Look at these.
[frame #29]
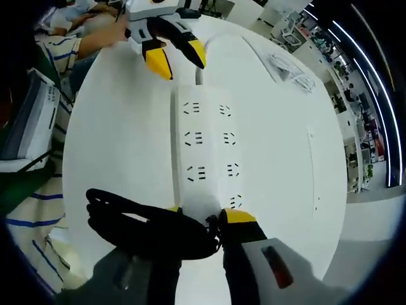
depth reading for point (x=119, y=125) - 7 in
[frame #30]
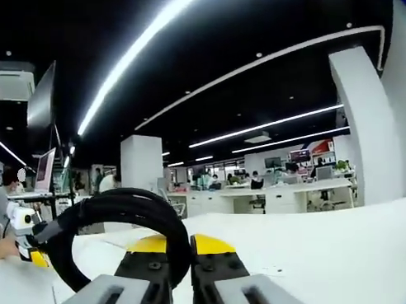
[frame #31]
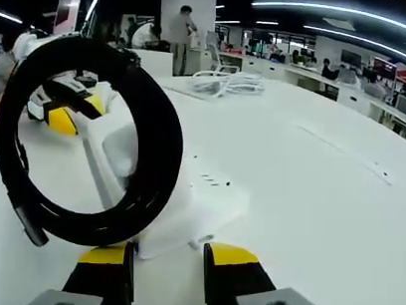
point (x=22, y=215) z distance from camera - 3 in
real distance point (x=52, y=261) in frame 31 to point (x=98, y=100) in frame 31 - 9 in
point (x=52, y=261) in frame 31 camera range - 4 in
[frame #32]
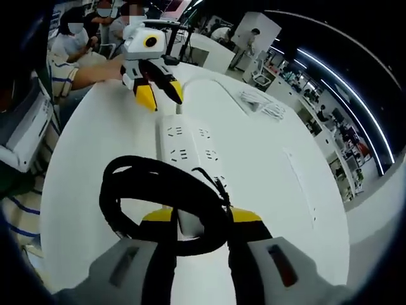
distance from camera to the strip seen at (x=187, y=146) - 8 in
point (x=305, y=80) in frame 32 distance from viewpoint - 131 in
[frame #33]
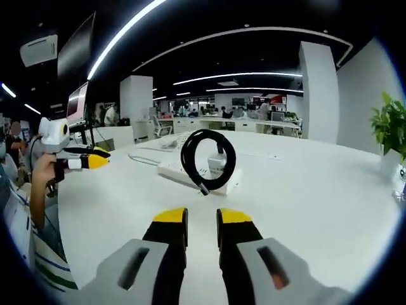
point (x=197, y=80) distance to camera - 191 in
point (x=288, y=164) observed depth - 14 in
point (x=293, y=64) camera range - 104 in
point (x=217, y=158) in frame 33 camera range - 9 in
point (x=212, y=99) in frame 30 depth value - 144 in
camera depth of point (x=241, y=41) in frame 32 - 122 in
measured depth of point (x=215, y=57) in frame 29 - 10 in
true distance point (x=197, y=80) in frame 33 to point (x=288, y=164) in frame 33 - 211 in
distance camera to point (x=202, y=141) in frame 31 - 11 in
